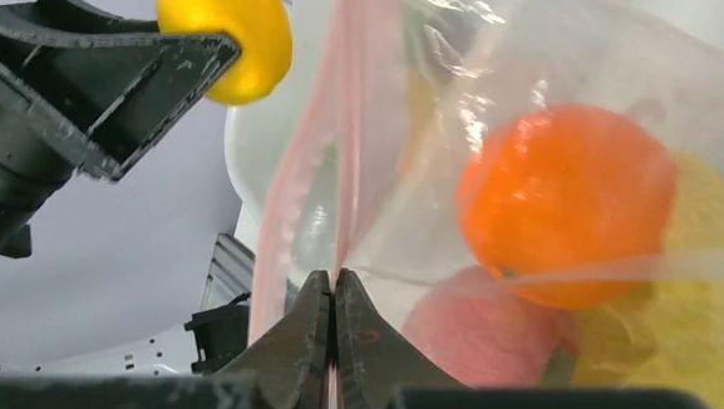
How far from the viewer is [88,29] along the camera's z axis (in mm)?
306

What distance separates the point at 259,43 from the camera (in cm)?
26.9

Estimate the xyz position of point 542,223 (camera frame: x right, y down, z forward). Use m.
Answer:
(0.051, 0.005, 0.155)

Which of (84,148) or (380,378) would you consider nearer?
(380,378)

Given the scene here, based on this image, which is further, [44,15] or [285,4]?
[285,4]

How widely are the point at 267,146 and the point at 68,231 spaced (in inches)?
15.26

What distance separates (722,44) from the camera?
0.351 meters

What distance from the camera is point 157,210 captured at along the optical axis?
2.623 ft

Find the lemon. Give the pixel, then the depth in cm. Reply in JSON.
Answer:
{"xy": [227, 23], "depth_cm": 25.8}

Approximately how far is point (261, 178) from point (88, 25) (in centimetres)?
24.8

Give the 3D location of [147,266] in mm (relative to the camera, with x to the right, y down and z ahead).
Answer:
(-341, 98, 840)

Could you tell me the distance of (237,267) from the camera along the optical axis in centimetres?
80.3

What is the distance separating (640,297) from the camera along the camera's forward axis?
0.160 meters

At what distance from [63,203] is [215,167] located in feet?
0.705

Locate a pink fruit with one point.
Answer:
(483,330)

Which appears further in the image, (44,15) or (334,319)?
(44,15)

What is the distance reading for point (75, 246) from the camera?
2.507 feet

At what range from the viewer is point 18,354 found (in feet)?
2.627

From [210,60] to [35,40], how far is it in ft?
0.244
